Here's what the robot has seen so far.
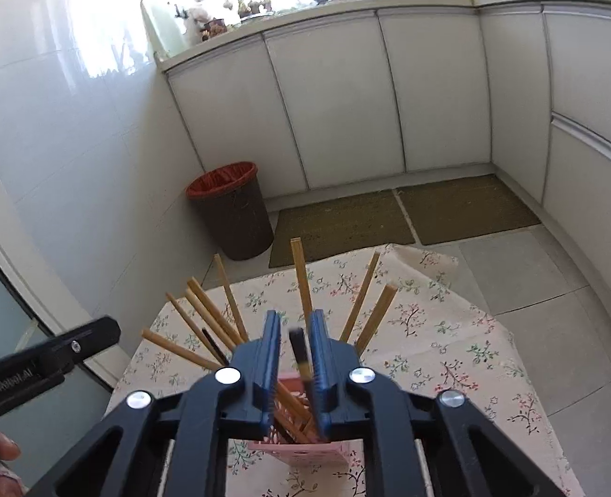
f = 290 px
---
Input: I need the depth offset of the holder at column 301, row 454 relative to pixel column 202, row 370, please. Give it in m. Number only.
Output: -0.187
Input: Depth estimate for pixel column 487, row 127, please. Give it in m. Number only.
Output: 0.937
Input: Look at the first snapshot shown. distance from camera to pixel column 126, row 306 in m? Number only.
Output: 0.620
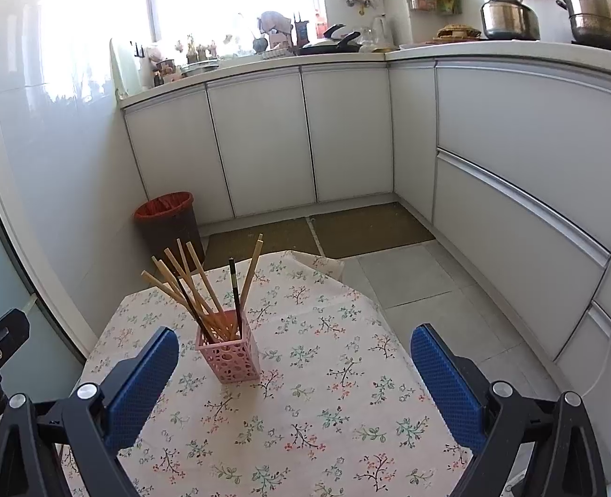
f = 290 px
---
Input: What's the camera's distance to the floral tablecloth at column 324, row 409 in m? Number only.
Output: 0.375
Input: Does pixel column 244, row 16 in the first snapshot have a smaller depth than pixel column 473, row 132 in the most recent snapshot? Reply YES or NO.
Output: NO
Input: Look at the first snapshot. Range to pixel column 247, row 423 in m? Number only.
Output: 0.064
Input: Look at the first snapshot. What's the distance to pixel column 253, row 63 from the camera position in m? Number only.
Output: 0.861
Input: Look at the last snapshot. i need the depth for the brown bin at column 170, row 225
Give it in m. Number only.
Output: 1.033
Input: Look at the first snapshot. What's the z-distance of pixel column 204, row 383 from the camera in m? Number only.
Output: 0.072
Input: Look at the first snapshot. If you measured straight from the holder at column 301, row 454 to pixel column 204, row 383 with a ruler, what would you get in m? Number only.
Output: 0.191
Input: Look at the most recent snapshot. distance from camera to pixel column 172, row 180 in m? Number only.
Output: 1.217
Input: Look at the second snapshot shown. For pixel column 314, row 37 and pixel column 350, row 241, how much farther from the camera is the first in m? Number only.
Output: 0.192
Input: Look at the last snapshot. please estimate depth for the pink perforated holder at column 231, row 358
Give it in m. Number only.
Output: 0.399
